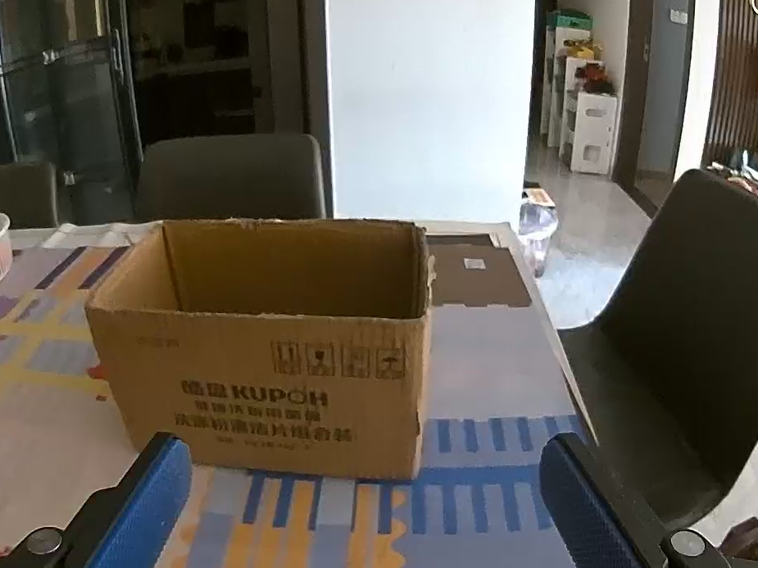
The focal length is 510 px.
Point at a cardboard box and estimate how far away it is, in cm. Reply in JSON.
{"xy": [274, 346], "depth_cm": 30.1}
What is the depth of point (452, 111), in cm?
140.2
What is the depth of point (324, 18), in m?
1.280
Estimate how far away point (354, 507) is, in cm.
34.7
